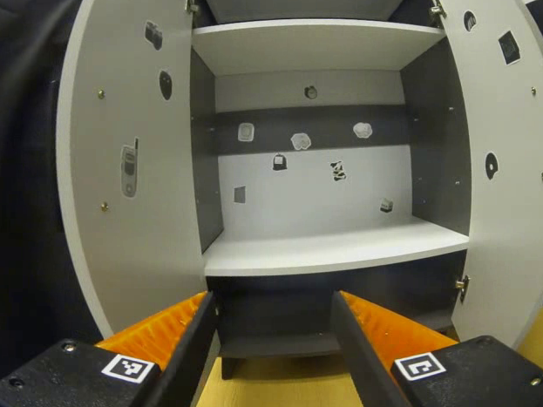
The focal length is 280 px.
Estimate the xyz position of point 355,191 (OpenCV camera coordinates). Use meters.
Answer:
(0.210, -0.032, 0.676)

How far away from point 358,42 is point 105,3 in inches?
18.93

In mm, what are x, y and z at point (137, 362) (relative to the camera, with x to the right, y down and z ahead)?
(-45, 64, 73)

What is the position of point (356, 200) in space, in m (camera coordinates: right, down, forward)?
(0.215, -0.007, 0.680)

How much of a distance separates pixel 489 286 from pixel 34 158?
980mm

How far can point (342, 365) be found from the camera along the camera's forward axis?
515mm

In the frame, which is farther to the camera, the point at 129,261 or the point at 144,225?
the point at 144,225

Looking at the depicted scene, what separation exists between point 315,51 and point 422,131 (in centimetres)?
32.2

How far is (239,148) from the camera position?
0.669 metres

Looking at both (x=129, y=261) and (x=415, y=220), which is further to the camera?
(x=415, y=220)

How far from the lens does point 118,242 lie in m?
0.198

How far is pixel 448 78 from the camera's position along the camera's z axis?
405mm

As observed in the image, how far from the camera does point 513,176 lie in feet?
0.900

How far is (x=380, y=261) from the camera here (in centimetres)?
40.5

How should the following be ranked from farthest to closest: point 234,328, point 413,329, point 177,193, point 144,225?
point 234,328, point 177,193, point 144,225, point 413,329

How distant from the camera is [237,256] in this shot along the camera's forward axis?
0.476 metres

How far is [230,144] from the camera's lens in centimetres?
66.8

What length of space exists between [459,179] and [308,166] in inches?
14.01

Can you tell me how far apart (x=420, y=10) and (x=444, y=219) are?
521mm

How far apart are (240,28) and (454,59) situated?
394 millimetres

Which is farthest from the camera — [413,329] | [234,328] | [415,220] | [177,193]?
[415,220]

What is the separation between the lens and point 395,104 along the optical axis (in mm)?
636

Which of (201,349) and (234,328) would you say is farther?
(234,328)
